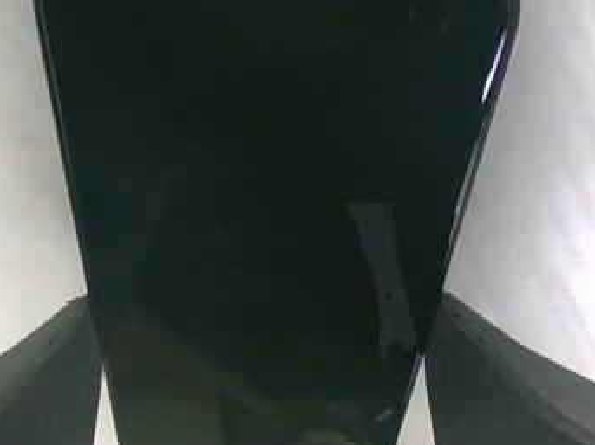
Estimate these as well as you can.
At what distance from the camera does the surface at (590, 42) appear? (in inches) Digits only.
4.4
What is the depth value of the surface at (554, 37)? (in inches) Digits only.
4.5
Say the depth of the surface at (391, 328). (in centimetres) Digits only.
14.2
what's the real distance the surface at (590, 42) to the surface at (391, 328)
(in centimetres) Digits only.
6.6
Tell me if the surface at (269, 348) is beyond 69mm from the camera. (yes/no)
yes
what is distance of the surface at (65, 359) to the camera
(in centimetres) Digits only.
12.0
